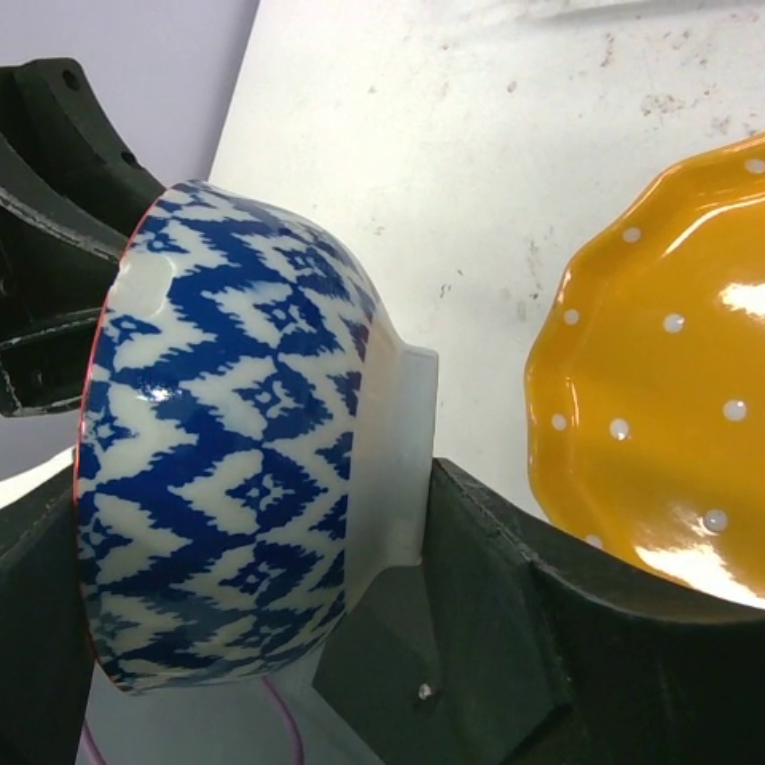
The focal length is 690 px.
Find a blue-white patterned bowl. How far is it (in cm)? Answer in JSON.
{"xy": [255, 450], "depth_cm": 11.3}
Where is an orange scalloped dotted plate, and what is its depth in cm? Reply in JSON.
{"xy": [745, 367], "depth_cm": 25.2}
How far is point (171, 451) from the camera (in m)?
0.11
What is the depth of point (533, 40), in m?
0.42
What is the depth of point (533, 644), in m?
0.08
